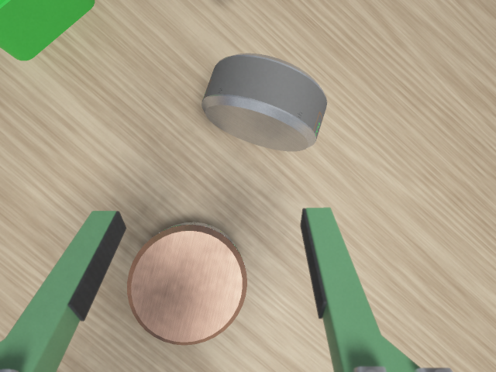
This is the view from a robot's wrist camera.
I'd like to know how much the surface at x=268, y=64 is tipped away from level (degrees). 9 degrees
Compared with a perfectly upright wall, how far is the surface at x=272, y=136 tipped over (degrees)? 0 degrees
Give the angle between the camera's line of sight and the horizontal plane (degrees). 83 degrees
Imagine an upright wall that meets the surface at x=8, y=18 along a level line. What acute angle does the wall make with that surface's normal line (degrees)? 90 degrees
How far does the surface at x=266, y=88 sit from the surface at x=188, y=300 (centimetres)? 15.0 centimetres
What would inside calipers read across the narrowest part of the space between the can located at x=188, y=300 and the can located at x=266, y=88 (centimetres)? 7.7 centimetres
